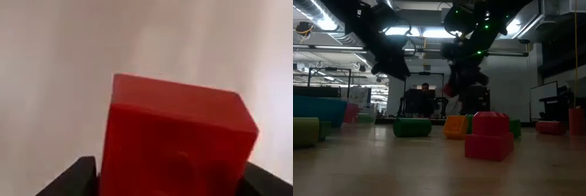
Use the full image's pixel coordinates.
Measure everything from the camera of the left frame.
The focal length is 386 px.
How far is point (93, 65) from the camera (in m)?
0.205
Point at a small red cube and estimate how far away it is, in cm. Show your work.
Pixel: (174, 158)
Endpoints: (103, 147), (245, 168)
Apparent size = √((245 − 103)² + (168 − 147)²) = 144 px
True size ≈ 3.2 cm
Depth = focal length × true size ÷ apparent size = 386 × 3.2 ÷ 144 = 8.6 cm
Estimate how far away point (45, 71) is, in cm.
19.2
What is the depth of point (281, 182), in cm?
8.5
